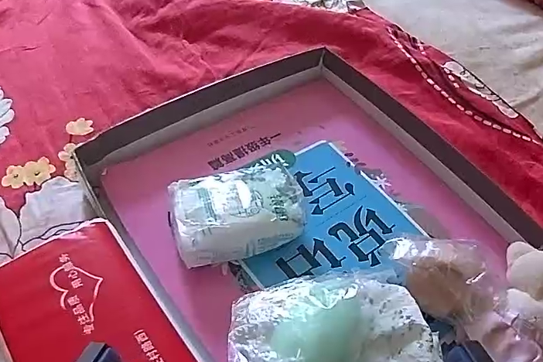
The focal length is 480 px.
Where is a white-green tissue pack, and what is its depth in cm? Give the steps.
Pixel: (235, 220)
Endpoints: (173, 229), (302, 196)
Size in the image = √((302 − 173)² + (229 − 196)²) = 133 px
Actual size ≈ 8.0 cm
Depth = focal length × actual size ÷ size in the image = 480 × 8.0 ÷ 133 = 28.9 cm
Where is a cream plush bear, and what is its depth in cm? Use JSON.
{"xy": [533, 305], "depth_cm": 24.7}
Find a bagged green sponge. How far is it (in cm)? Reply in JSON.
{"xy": [317, 333], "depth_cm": 20.2}
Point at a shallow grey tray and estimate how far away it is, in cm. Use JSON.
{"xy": [216, 89], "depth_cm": 34.6}
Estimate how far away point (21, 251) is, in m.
0.27
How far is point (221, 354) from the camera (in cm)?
25.5
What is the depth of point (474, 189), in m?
0.33
